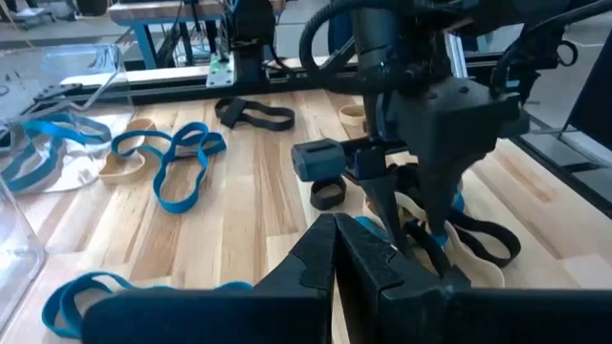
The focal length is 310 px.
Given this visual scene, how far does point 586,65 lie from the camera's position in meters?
3.002

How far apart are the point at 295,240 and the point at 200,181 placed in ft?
0.493

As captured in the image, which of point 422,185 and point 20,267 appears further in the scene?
point 20,267

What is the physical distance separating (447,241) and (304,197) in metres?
0.156

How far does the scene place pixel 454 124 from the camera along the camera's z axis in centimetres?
17.3

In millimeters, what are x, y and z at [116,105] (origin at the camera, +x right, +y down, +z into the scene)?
(-321, -116, 514)

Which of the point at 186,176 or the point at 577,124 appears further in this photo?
the point at 577,124

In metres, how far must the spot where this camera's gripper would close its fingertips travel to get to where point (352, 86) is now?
0.134

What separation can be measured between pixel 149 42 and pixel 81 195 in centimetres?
136.5

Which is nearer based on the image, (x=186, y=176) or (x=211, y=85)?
(x=186, y=176)

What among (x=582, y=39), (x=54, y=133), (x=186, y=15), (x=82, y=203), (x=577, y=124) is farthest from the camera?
(x=582, y=39)

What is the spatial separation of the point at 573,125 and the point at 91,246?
270.3cm

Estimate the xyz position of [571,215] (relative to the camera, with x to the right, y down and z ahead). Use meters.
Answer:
(0.282, 0.044, 0.327)

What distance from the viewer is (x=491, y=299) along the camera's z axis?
0.035 metres

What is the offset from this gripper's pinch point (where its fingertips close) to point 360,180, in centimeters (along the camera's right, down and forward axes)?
(2.8, -1.5, 11.8)

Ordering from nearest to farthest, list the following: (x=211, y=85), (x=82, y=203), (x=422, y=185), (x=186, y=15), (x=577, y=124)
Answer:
(x=422, y=185)
(x=82, y=203)
(x=211, y=85)
(x=186, y=15)
(x=577, y=124)

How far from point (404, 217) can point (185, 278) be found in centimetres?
21.8

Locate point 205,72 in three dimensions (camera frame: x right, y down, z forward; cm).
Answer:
(-21.6, -21.5, 64.7)

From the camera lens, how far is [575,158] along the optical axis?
1.870 m

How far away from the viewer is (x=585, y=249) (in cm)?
29.3

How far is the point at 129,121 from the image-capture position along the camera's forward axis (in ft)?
1.632

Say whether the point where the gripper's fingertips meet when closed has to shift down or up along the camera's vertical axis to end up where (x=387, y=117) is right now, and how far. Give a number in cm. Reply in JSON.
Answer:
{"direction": "up", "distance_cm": 6.0}

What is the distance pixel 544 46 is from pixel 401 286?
0.784m

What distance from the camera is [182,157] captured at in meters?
0.423

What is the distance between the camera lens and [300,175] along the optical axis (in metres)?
0.220

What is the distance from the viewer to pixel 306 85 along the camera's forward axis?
58.8 centimetres

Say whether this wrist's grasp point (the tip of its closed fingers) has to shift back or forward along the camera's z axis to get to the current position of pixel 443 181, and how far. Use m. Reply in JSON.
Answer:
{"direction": "forward", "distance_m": 0.125}
